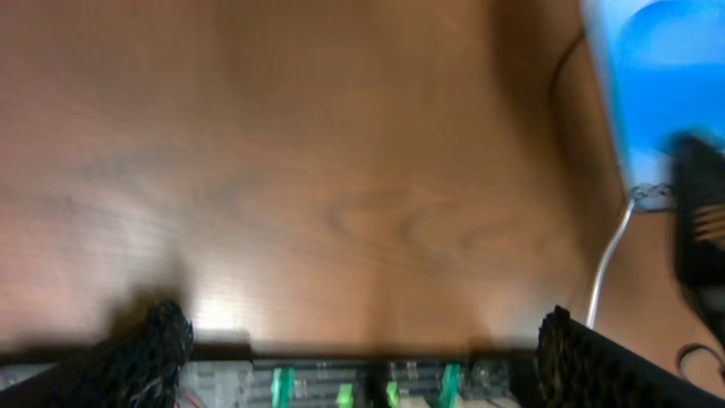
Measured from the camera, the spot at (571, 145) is 21 inches away.
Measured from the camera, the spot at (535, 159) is 20 inches away.
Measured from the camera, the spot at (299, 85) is 14 inches away.
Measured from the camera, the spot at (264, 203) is 15 inches away.
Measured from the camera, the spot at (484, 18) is 17 inches away.
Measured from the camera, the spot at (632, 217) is 25 inches away.
